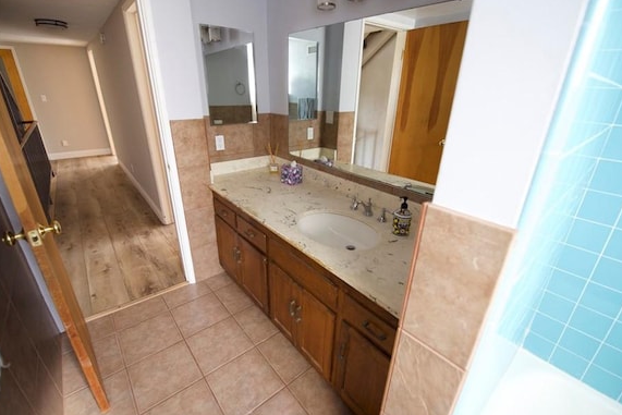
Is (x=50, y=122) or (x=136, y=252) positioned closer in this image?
(x=136, y=252)

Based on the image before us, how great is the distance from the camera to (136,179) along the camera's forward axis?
4.17 metres

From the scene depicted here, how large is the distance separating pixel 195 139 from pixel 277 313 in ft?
4.15

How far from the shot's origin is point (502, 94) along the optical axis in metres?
0.47

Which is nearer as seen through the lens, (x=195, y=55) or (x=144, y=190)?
(x=195, y=55)

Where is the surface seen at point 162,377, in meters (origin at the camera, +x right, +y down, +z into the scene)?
(-0.82, 0.93, 1.58)

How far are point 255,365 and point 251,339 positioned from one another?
192mm

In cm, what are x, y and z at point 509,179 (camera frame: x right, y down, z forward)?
(33, -5, 49)

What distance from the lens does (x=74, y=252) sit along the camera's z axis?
272 cm

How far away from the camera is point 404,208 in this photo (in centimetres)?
142

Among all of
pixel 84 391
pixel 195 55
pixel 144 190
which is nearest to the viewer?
pixel 84 391

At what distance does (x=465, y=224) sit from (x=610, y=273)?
1.07 m

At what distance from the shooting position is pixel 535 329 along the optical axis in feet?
4.51

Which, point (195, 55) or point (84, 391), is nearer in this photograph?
point (84, 391)

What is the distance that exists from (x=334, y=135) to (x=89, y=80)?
253 inches

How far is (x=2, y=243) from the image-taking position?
3.77ft

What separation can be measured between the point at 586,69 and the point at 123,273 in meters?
2.94

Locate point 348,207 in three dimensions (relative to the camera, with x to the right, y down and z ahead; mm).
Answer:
(225, -1, 1760)

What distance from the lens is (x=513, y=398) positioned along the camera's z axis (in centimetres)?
124

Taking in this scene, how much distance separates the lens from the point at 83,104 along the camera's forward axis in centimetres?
582

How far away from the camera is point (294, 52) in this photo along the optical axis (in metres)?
1.97

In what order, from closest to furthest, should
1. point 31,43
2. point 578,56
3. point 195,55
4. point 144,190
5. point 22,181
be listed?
1. point 578,56
2. point 22,181
3. point 195,55
4. point 144,190
5. point 31,43

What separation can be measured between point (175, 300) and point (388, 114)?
1.96m
